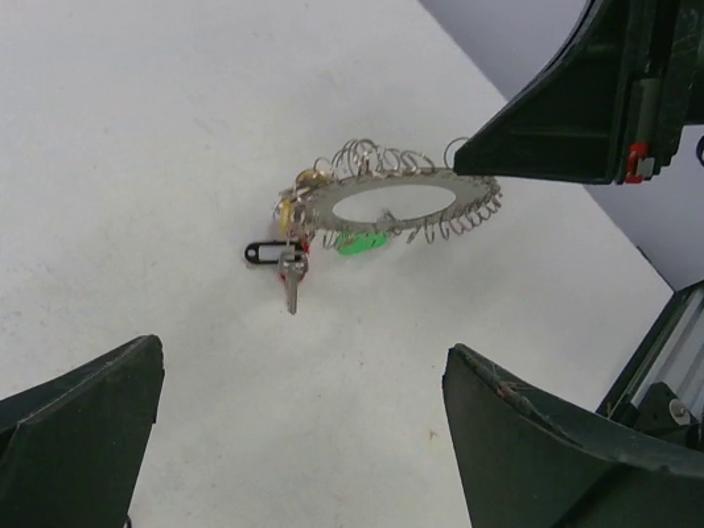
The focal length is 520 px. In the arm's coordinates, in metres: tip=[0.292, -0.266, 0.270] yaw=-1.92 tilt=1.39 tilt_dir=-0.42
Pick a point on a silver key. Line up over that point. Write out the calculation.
Silver key: pixel (292, 265)
Going straight down, the gripper lands at: (178, 476)
Gap right in the image ≈ 0.070 m
Gap up in the image ≈ 0.177 m
Image right, in the arm's axes = (cos(yaw), sin(yaw)) = (cos(-1.92), sin(-1.92)) = (-0.342, -0.940)
Image up, in the arm's axes = (-sin(yaw), cos(yaw)) = (0.940, -0.342)
Move = gap right × image right + gap up × image up = 0.070 × (-0.342, -0.940) + 0.177 × (0.940, -0.342) = (0.142, -0.126) m
New position = tip + move = (0.292, -0.266) + (0.142, -0.126) = (0.434, -0.392) m
Distance to move = √(0.142² + (-0.126)²) = 0.190 m
Lined up before the move (within 0.02 m)? 0.190 ≥ 0.02, so no
